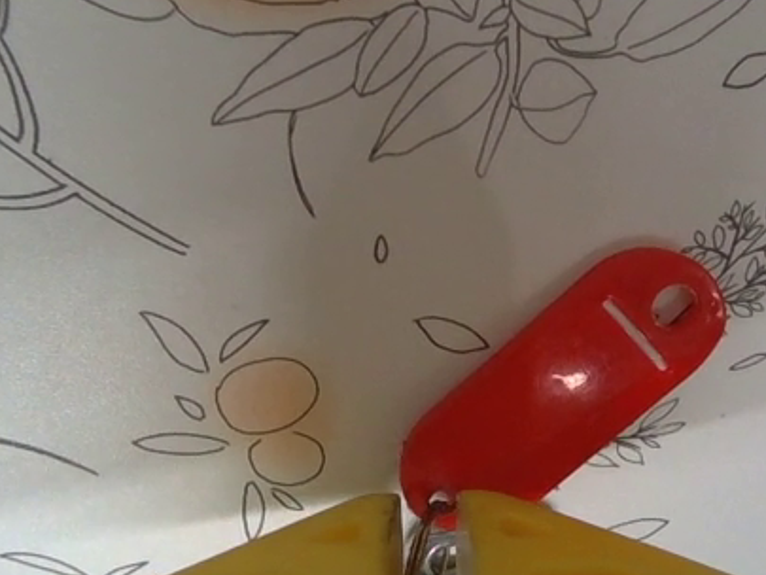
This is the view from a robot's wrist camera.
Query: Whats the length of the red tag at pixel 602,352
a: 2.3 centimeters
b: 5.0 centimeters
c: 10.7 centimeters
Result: b
